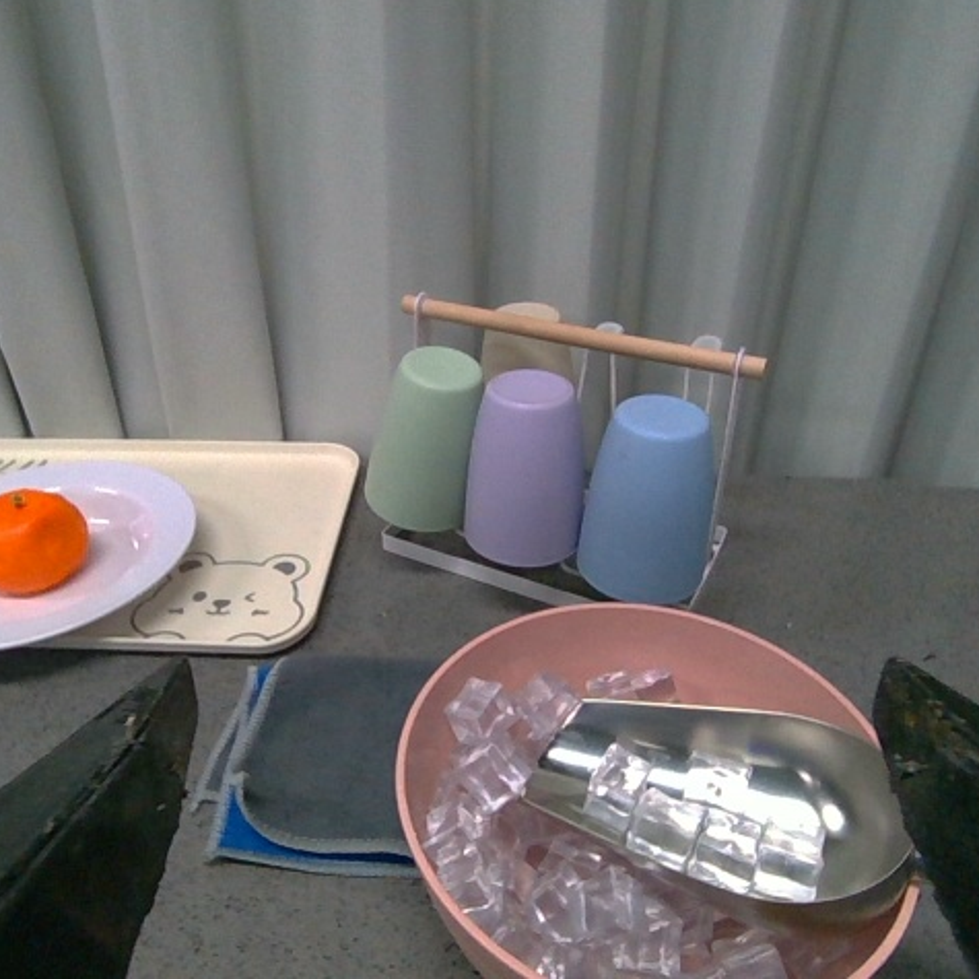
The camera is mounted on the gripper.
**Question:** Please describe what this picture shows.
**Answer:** The picture shows a grey surface with a pink bowl holding clear ice-like pieces and a metal scoop, alongside folded cloths, a rack of upturned pastel cups, and a tray bearing a plate with an orange fruit, all before a pale curtain.

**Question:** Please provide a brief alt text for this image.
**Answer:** A metal scoop rests in a pink bowl of clear pieces near a rack of pastel cups.

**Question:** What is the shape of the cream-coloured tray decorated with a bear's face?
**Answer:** Rectangular with rounded corners.

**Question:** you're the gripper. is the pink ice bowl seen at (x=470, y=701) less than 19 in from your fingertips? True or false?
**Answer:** True

